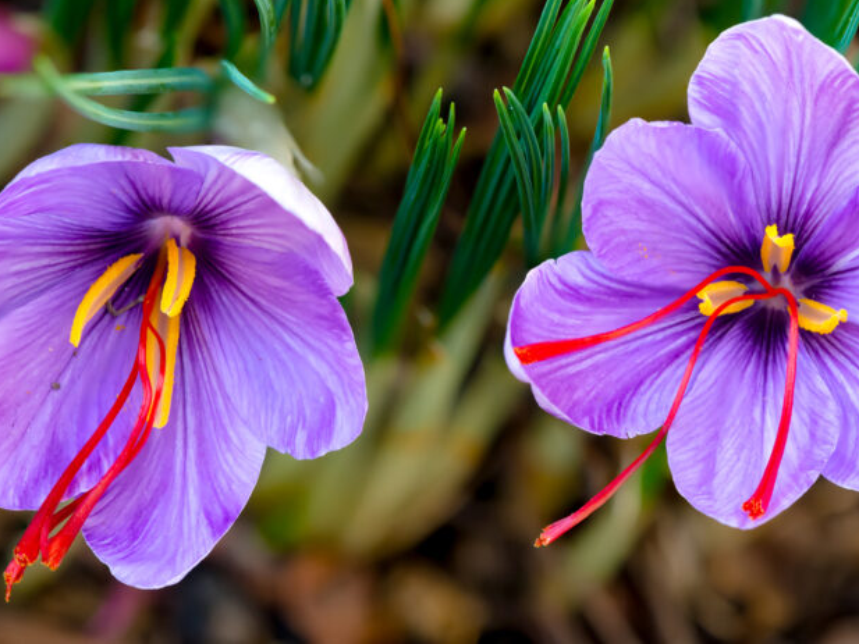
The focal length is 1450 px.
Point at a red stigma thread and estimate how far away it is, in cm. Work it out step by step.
Pixel: (88, 501)
Edges: (7, 598), (160, 264)
Apparent size = sqrt((160 - 7)**2 + (598 - 264)**2) = 367 px
Physical size ~ 3.6 cm
Depth = focal length * physical size / apparent size = 1450 * 3.6 / 367 = 14.2 cm
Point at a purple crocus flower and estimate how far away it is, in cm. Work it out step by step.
Pixel: (762, 288)
Edges: (545, 543), (854, 71)
Apparent size = sqrt((854 - 545)**2 + (543 - 71)**2) = 564 px
Physical size ~ 5.7 cm
Depth = focal length * physical size / apparent size = 1450 * 5.7 / 564 = 14.7 cm
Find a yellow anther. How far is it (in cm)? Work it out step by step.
Pixel: (170, 358)
Edges: (162, 426), (163, 313)
Apparent size = sqrt((163 - 162)**2 + (426 - 313)**2) = 113 px
Physical size ~ 1.2 cm
Depth = focal length * physical size / apparent size = 1450 * 1.2 / 113 = 15.4 cm
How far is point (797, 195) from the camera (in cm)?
14.9
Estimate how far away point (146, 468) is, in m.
0.151
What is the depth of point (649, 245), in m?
0.147
